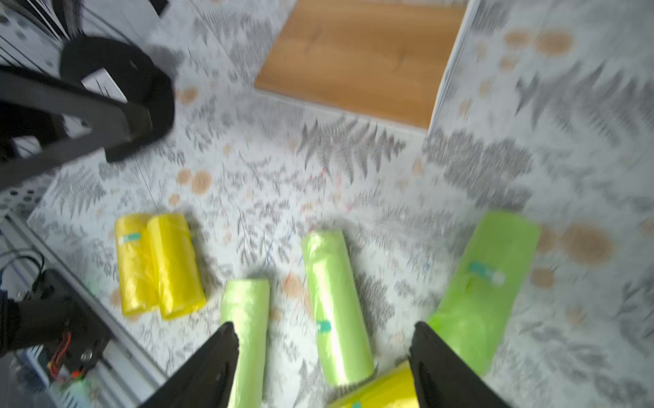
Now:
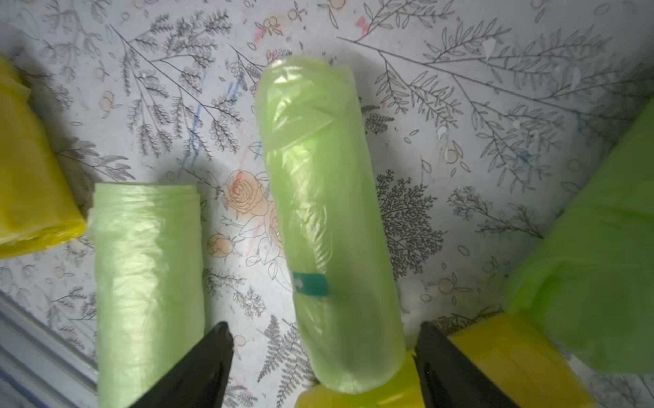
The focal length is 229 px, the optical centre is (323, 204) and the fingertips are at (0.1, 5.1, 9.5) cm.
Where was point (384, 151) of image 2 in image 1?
[361, 262]
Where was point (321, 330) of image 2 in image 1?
[330, 354]
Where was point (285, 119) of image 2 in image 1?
[314, 254]
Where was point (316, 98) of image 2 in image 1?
[325, 246]
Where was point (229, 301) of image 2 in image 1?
[278, 350]
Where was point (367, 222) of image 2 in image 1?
[350, 299]
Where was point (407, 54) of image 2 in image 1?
[368, 220]
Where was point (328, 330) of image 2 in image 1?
[333, 353]
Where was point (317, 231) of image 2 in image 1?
[327, 301]
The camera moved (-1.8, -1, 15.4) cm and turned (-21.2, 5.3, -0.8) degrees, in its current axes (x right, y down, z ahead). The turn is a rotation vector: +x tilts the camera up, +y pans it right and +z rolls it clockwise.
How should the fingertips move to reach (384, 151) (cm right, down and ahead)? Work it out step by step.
Match in image 1: (361, 262)
Lens distortion: small
Corrected for the turn = (361, 262) rotated by (21.2, -5.3, 0.8) degrees = (338, 176)
Parallax in x = 338 - 384 = -46 px
Pixels from centre = 338 - 323 = 15 px
Depth = (focal length * move right - pixels from centre * move ahead) / parallax = (229 * (-1.8) - 15 * 15.4) / (-46) = (-412.2 - 231) / (-46) = -643.2 / (-46) = 14.0 cm
Right of the camera ~ 3.7 cm
Down from the camera ~ -3.0 cm
Offset = (right, down, depth) - fingertips = (3.7, -3.0, 14.0) - (0.1, 5.1, 9.5) = (3.6, -8.1, 4.5) cm
Between the fingers? no
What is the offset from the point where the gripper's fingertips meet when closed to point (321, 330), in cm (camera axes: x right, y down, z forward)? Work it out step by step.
Match in image 1: (330, 354)
Lens distortion: small, but non-square pixels can throw off triangulation
Depth by eye ~ 10.7 cm
Right of the camera ~ -0.1 cm
Down from the camera ~ 5.5 cm
Offset = (right, down, depth) - fingertips = (-0.1, 5.5, 10.7) - (0.1, 5.1, 9.5) = (-0.2, 0.4, 1.2) cm
Between the fingers? maybe
